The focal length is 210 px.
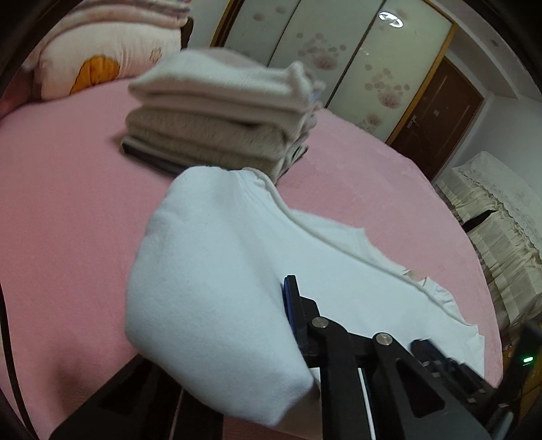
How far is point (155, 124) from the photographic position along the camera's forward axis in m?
0.255

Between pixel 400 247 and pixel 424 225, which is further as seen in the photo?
pixel 424 225

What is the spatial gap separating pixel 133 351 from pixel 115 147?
0.297 meters

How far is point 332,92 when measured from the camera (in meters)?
1.665

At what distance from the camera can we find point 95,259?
0.456 feet

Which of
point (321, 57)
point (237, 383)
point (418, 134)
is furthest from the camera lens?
point (418, 134)

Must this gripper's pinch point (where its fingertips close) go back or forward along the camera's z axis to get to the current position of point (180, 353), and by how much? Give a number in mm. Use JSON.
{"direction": "back", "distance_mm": 77}

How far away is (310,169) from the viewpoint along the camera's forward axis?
16.64 inches

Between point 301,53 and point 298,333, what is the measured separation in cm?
227.0

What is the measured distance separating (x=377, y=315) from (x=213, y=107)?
0.317 meters

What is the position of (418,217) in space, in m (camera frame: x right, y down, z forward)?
(0.437, -0.036, 0.505)

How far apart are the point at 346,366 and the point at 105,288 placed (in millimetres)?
178

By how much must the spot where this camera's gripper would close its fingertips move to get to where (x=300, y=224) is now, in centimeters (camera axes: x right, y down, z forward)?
(3.5, -4.0, 10.4)

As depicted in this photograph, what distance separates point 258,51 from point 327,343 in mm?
2422

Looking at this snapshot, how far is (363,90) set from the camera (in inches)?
60.91

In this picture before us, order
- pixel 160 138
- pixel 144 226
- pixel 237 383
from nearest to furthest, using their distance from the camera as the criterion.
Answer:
pixel 237 383
pixel 144 226
pixel 160 138

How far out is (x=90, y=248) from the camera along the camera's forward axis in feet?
0.470

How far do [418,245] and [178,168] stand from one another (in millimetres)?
494

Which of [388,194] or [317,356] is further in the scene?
[388,194]

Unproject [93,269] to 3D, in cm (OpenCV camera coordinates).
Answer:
(-15.6, 3.6, 13.3)

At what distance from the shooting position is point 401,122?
5.250 feet

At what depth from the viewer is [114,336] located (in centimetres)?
10.8

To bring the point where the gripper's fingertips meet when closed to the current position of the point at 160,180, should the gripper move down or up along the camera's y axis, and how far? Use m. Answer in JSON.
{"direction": "up", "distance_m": 0.097}

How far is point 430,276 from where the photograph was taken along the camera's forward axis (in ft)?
1.059

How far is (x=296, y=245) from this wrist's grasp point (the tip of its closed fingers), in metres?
0.090

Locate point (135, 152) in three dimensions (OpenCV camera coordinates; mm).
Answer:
(-199, -113, 247)

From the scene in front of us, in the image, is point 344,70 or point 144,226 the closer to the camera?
point 144,226
